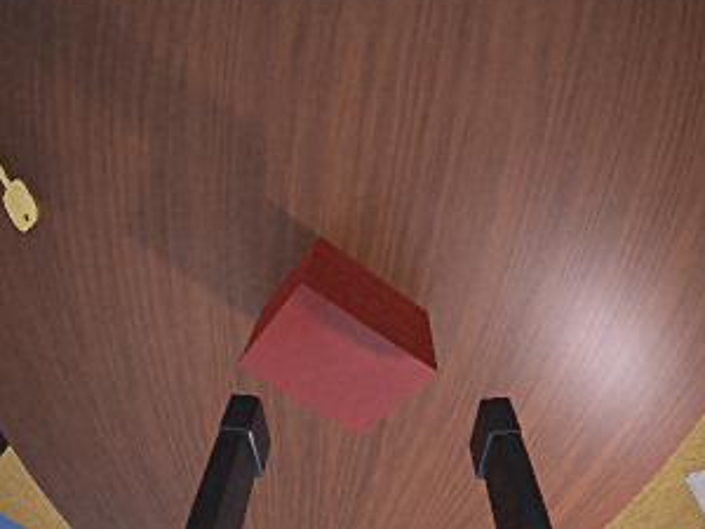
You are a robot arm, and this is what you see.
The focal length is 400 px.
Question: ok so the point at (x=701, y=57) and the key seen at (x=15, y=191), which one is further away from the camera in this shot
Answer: key seen at (x=15, y=191)

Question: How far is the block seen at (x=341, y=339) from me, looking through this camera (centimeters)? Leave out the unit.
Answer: 13.8

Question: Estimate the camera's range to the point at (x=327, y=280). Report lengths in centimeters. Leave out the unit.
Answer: 14.1

